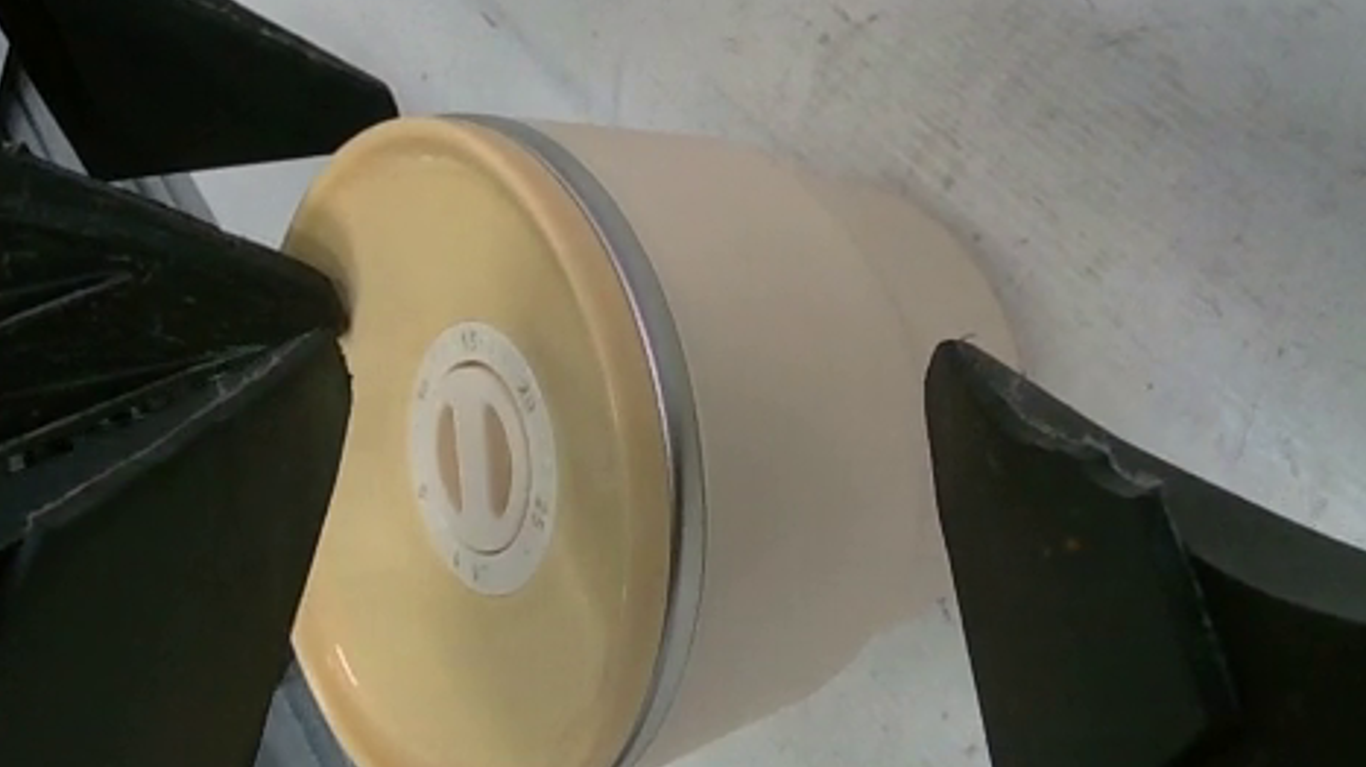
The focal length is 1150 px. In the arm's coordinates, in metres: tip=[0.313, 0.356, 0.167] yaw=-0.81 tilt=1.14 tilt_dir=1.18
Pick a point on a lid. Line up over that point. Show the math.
Lid: at (478, 633)
Spot straight below the gripper: (1085, 361)
Offset right in the image ≈ -0.046 m
Offset up in the image ≈ -0.044 m
Image right, in the arm's axes = (cos(yaw), sin(yaw)) = (cos(-0.81), sin(-0.81)) = (0.689, -0.724)
Image up, in the arm's axes = (-sin(yaw), cos(yaw)) = (0.724, 0.689)
Move = offset right × image right + offset up × image up = -0.046 × (0.689, -0.724) + (-0.044) × (0.724, 0.689) = (-0.064, 0.003) m
Target = tip + move = (0.313, 0.356) + (-0.064, 0.003) = (0.249, 0.359) m
Length of the move = √((-0.064)² + 0.003²) = 0.064 m
Lined up to begin with (within 0.02 m)? 0.064 ≥ 0.02, so no
